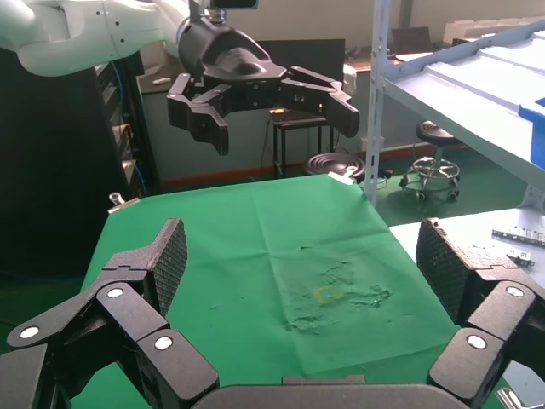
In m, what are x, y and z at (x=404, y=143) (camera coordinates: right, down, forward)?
(1.090, -0.504, 3.052)

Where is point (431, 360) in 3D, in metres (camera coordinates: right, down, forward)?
(0.219, 0.216, 0.502)

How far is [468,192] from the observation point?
258.4 cm

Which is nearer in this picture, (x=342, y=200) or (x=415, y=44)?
(x=342, y=200)

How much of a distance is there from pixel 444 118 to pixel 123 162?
172.1 cm

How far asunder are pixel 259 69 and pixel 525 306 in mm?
304

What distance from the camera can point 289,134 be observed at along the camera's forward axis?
9.089 feet

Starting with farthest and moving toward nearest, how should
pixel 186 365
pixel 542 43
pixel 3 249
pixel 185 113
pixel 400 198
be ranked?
pixel 400 198, pixel 3 249, pixel 542 43, pixel 185 113, pixel 186 365

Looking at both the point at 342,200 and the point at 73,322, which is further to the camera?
the point at 342,200

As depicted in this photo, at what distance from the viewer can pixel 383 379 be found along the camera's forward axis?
1.587 feet

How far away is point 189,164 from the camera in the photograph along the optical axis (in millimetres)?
2751

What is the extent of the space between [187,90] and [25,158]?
1759 millimetres

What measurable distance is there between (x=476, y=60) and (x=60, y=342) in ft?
2.656

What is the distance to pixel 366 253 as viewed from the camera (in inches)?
27.57

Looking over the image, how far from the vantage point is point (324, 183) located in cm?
93.3

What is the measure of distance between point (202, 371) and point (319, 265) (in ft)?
2.031

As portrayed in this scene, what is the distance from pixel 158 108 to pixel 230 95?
2.353 metres

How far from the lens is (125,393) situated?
49.2cm

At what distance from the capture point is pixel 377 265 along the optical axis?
0.671 metres

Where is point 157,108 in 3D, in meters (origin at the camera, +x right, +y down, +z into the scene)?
(-0.769, -0.639, 2.500)

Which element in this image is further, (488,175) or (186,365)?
(488,175)

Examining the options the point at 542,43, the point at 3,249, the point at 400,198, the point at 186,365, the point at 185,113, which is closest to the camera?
the point at 186,365

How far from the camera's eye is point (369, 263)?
2.216 ft
